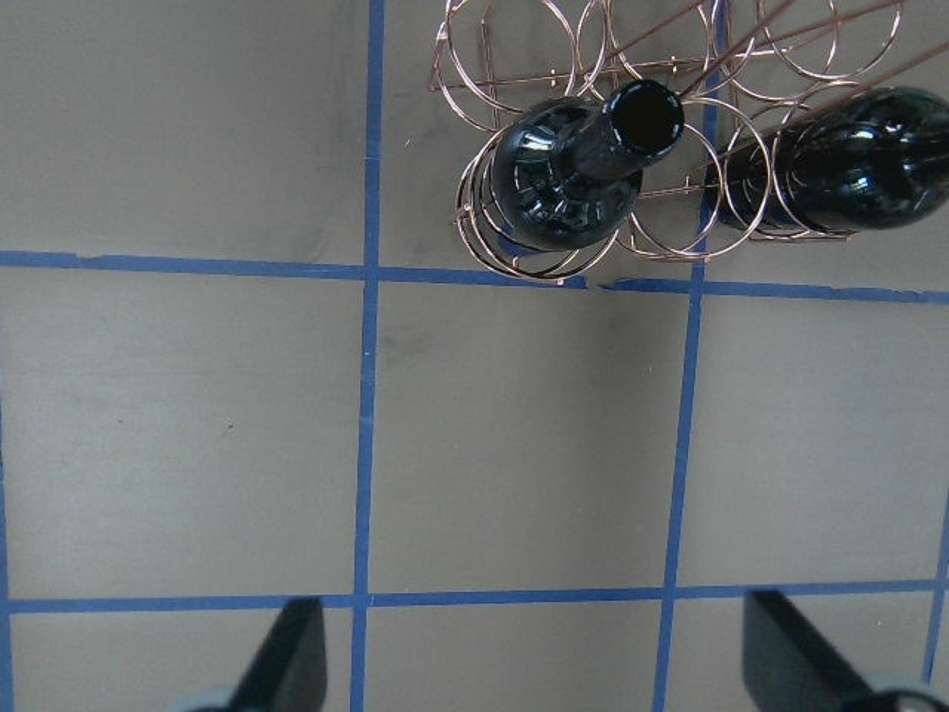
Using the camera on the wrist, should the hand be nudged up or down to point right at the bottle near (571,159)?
I'd say up.

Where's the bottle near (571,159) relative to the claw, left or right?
Should be right.

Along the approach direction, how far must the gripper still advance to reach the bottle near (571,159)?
13.6 cm more.

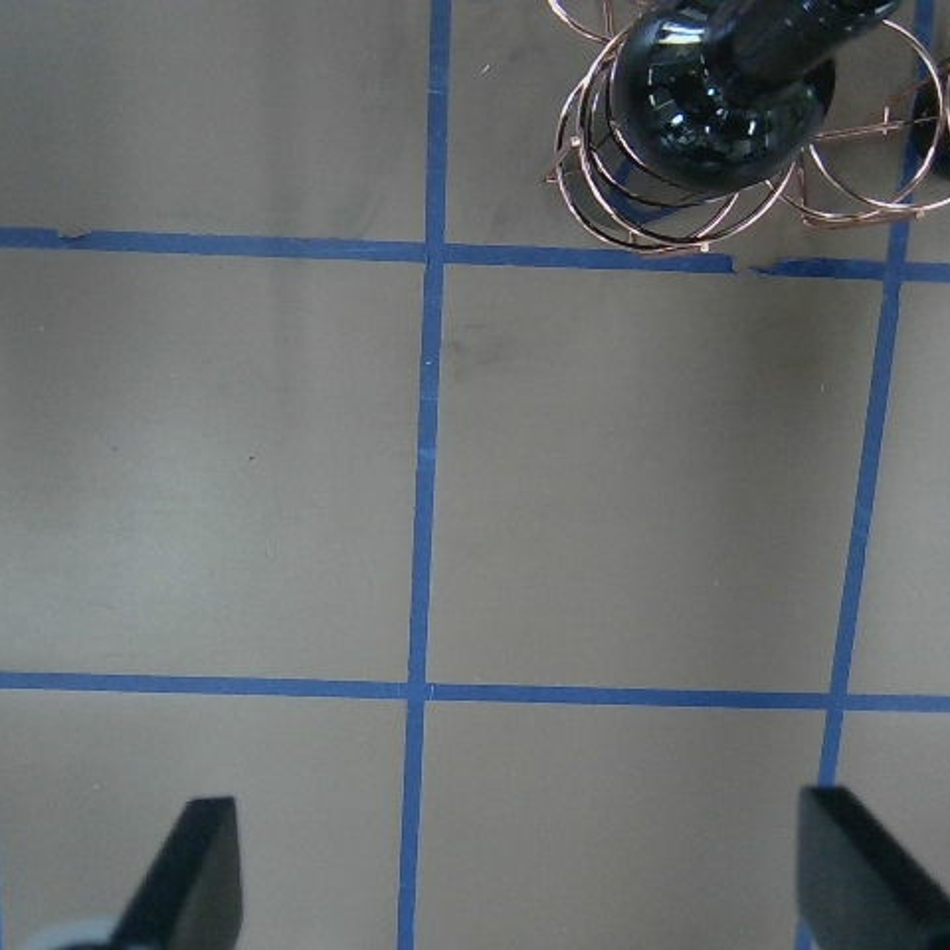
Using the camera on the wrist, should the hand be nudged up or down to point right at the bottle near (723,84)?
I'd say up.

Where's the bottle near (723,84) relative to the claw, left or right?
Should be right.

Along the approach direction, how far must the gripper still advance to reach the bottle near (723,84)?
13.4 cm more.

